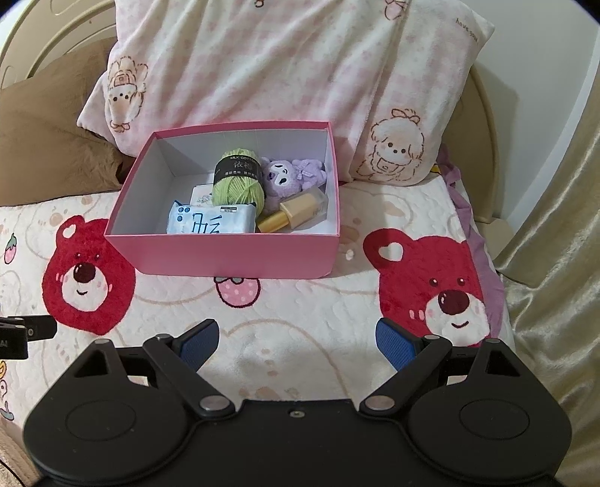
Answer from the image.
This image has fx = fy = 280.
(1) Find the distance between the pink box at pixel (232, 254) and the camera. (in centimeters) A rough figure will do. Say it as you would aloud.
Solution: thirty-one centimetres
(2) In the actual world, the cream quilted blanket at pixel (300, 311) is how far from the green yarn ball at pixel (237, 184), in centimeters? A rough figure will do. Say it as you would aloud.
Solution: nineteen centimetres
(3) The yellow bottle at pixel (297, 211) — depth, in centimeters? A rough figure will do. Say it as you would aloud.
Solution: thirty-eight centimetres
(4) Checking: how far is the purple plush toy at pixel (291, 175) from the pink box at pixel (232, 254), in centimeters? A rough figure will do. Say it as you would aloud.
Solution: seventeen centimetres
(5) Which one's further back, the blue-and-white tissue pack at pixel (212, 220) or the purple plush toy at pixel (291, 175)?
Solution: the purple plush toy
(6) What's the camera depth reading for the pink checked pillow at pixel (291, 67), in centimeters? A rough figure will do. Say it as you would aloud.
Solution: thirty-five centimetres
